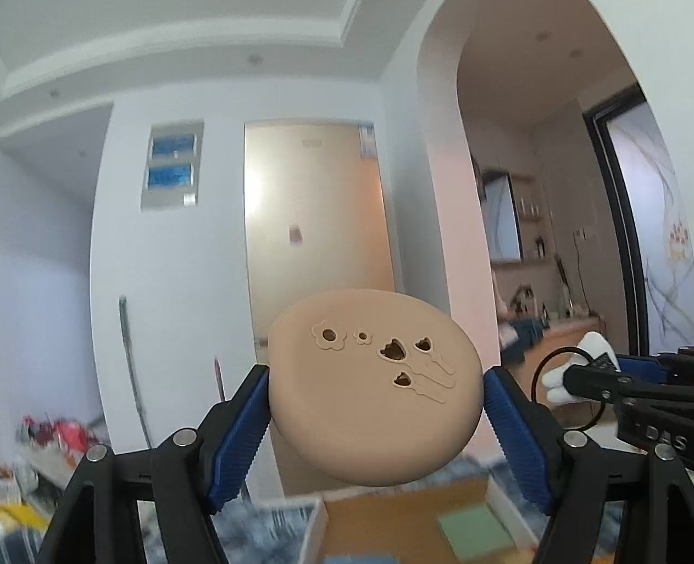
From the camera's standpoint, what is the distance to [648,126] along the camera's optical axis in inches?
47.72

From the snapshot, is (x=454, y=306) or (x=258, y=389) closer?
(x=258, y=389)

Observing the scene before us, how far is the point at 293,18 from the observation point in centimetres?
146.4

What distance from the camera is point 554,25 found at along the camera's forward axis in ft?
3.629

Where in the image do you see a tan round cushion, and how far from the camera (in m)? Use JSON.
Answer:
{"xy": [375, 387], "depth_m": 0.104}

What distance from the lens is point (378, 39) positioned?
152.0cm

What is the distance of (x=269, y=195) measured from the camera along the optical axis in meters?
1.159

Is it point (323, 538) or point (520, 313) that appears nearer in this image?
point (323, 538)

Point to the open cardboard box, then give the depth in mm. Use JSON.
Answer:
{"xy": [408, 541], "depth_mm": 320}

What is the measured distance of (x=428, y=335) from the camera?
0.397ft

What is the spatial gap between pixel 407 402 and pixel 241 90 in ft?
6.872

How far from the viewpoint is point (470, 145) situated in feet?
6.586

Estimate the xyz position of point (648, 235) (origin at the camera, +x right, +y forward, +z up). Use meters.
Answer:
(1.745, 1.373, 0.275)

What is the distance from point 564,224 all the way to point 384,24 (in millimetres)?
1733

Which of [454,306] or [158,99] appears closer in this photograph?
[454,306]

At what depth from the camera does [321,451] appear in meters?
0.091

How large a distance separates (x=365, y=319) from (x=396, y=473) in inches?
2.24

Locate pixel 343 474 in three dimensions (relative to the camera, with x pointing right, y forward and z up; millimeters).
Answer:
(-2, 90, -58)

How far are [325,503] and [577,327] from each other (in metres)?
1.654
